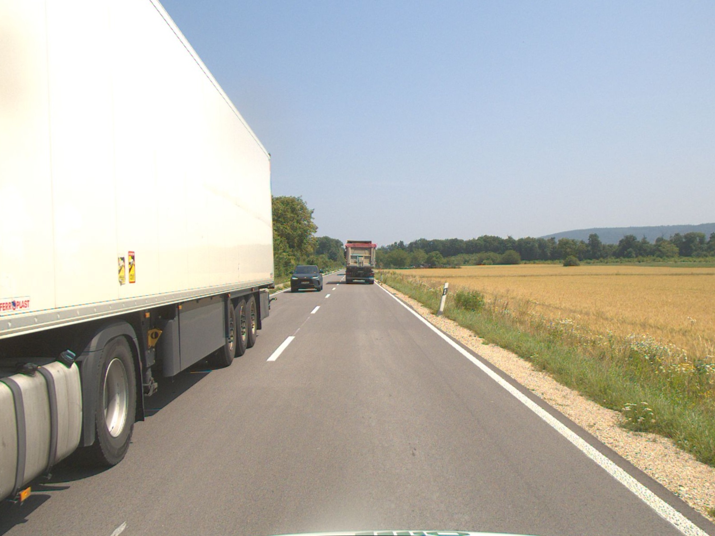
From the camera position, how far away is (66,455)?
15.2 feet

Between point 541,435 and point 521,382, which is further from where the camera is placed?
point 521,382

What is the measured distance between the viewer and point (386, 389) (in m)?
9.15

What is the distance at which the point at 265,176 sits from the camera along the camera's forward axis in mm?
15398

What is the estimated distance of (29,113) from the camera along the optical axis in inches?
166

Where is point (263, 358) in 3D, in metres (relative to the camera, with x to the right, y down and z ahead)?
(-1.58, 1.45, 12.24)

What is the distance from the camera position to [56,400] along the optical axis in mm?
4492

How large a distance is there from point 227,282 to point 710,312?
18216mm

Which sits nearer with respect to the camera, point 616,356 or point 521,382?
point 521,382

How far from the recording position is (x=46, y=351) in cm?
541

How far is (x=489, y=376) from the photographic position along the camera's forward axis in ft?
33.1

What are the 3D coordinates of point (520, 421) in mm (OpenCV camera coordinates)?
(1644, 1478, 7250)

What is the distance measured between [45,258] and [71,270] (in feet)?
0.96

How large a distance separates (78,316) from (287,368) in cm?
629

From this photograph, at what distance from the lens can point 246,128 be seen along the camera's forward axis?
12944mm

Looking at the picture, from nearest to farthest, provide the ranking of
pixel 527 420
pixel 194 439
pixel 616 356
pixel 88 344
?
pixel 88 344 → pixel 194 439 → pixel 527 420 → pixel 616 356

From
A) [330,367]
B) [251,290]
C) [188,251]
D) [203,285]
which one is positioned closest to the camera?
[188,251]

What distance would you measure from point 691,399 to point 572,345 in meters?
5.27

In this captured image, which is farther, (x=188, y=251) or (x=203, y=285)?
(x=203, y=285)

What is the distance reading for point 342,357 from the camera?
1228cm

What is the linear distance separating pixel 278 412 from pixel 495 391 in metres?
2.88

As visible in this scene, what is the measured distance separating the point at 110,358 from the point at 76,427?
809mm

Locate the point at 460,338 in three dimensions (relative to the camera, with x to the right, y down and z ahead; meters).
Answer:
(2.31, 1.50, 16.10)
